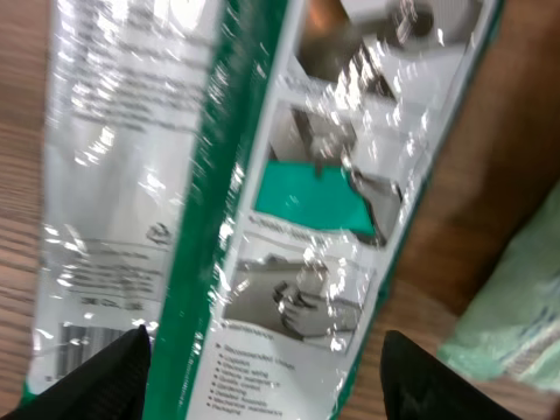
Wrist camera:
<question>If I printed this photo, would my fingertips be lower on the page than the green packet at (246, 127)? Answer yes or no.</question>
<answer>Yes.</answer>
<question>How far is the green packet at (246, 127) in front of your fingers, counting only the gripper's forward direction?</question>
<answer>0.060 m.</answer>
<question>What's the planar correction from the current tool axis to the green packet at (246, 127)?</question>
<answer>Left 0.007 m / up 0.042 m.</answer>
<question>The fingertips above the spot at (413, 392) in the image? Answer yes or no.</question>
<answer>Yes.</answer>
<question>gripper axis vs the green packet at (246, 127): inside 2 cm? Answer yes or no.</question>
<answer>No.</answer>
